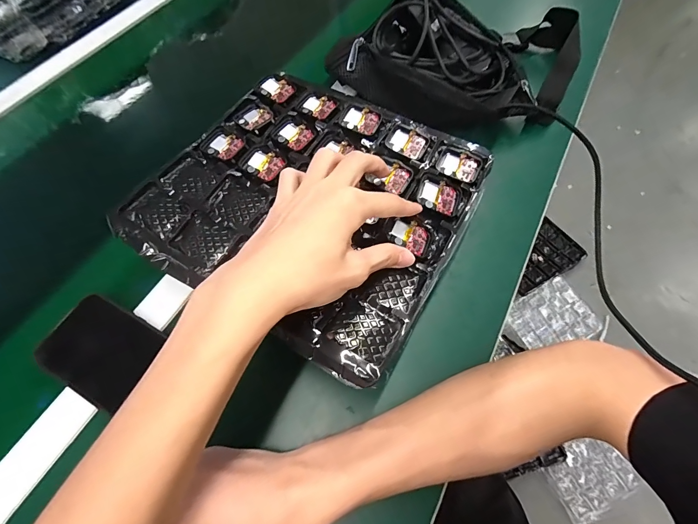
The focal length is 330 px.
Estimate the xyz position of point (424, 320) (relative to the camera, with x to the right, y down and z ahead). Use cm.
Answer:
(7.6, 5.9, 33.6)

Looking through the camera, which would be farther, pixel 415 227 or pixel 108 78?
pixel 108 78

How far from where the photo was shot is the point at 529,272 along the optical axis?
1.08 meters

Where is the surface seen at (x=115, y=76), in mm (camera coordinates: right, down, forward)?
(-478, -379, 681)

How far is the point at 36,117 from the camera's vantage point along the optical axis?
587 millimetres

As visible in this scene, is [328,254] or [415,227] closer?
[328,254]

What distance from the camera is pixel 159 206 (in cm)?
32.5

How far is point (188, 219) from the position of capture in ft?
1.06

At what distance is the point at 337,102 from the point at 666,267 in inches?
56.84

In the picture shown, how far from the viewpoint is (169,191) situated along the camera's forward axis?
333mm

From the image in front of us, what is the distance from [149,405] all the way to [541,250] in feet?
4.02

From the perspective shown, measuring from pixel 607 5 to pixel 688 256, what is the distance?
3.015 feet

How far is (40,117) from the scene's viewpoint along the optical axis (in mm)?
591

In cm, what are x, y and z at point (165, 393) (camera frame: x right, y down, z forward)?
(-9.3, 6.7, 16.9)

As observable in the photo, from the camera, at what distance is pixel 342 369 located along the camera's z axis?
250 millimetres

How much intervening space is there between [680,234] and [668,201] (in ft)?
0.41

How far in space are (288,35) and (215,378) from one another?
1686 mm

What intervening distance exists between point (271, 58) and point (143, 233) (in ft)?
5.07

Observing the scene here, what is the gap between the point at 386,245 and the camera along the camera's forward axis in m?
0.27

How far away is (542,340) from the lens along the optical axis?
39.27 inches

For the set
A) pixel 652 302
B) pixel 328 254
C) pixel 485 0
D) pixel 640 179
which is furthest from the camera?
pixel 640 179

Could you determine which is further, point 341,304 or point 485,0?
point 485,0

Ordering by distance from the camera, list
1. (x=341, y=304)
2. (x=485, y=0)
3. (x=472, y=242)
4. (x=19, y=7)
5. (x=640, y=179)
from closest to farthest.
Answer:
(x=341, y=304) → (x=472, y=242) → (x=19, y=7) → (x=485, y=0) → (x=640, y=179)
